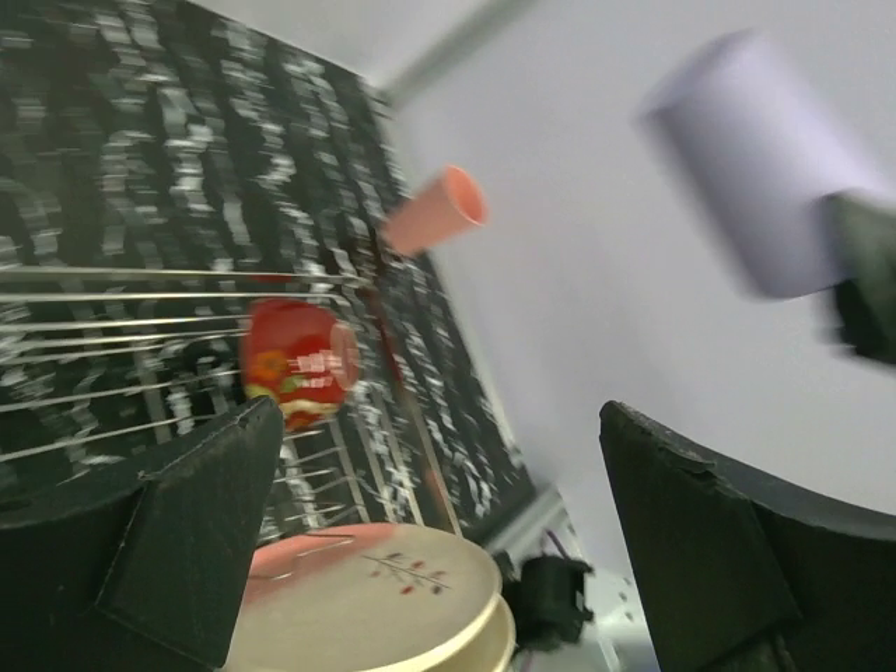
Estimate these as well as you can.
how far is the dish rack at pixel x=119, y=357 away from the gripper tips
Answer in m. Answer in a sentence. The distance separating the dish rack at pixel x=119, y=357 from the fingertips is 0.378 meters.
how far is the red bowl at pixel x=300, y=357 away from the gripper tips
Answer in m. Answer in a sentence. The distance separating the red bowl at pixel x=300, y=357 from the fingertips is 0.297 meters.
